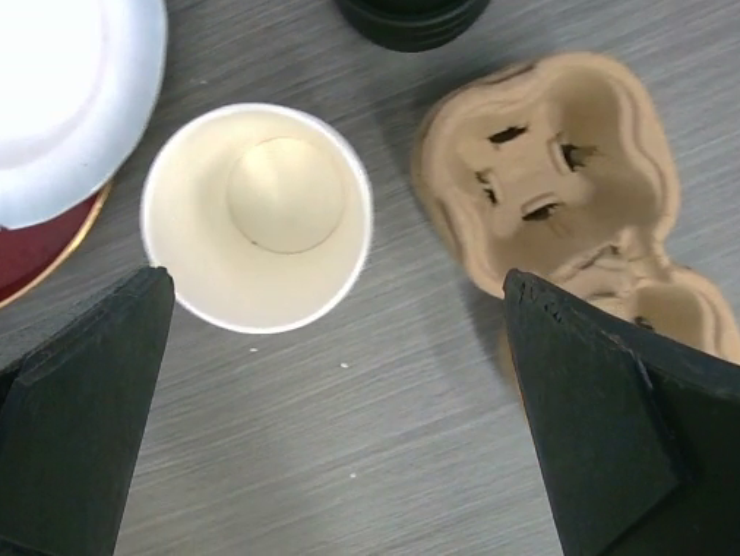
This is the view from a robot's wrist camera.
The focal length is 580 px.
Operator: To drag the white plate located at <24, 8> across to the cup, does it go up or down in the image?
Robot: down
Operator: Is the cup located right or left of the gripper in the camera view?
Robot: left
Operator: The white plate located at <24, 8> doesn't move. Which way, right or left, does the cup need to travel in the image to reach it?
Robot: left
